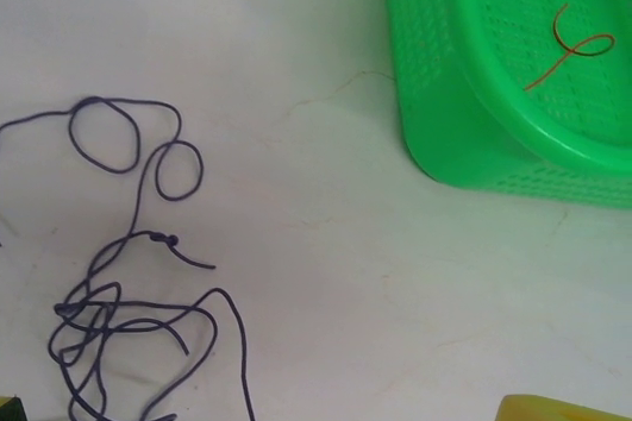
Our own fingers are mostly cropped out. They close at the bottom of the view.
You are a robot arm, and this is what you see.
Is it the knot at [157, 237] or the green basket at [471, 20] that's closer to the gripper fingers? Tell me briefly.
The answer is the knot.
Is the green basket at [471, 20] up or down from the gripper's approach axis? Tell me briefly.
It's up.
